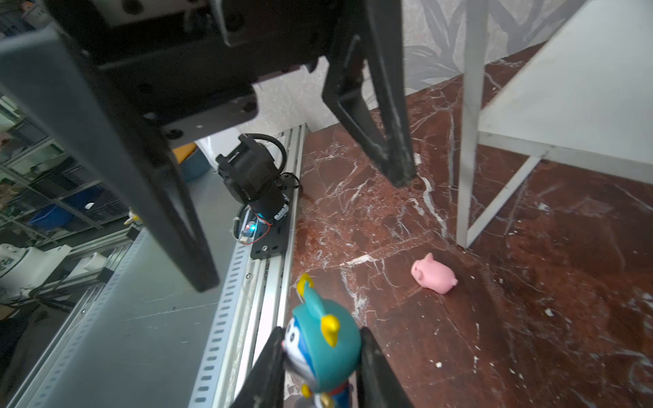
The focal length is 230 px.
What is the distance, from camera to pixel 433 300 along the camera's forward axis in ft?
0.872

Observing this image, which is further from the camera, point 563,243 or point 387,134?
point 563,243

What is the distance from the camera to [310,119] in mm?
679

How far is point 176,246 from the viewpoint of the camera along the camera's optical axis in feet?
0.235

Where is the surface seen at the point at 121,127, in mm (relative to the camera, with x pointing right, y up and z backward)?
(-57, 21, -66)

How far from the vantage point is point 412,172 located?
0.100 meters

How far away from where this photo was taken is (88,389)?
0.383m

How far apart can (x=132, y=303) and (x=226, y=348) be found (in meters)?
0.296

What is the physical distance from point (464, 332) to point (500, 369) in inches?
1.41

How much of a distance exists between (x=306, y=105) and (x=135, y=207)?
0.642 meters

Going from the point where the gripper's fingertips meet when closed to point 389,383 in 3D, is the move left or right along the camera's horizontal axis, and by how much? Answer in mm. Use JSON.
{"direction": "right", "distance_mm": 21}

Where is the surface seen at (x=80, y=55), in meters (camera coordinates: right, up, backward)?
(-0.065, 0.039, -0.063)

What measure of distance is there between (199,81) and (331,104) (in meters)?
0.071

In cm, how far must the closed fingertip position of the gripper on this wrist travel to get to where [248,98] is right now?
11.1

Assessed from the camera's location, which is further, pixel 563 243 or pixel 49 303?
pixel 49 303

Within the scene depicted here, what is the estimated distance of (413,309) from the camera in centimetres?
26.8

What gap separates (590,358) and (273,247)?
380mm

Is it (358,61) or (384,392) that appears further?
(358,61)

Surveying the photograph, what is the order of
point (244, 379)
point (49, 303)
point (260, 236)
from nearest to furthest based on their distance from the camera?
point (244, 379) → point (260, 236) → point (49, 303)

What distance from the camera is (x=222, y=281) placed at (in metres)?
0.414

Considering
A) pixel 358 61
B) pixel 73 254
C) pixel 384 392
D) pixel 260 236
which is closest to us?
pixel 384 392

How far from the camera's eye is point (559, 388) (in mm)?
190

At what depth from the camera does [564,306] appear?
21.9 centimetres

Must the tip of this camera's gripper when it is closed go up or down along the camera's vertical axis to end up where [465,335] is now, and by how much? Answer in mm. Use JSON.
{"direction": "down", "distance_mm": 74}

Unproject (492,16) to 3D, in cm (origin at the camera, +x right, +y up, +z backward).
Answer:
(38.6, 39.1, -50.8)

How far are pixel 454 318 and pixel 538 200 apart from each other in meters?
0.181

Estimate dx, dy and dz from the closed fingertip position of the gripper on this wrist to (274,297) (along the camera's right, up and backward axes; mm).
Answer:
(-66, -82, -259)
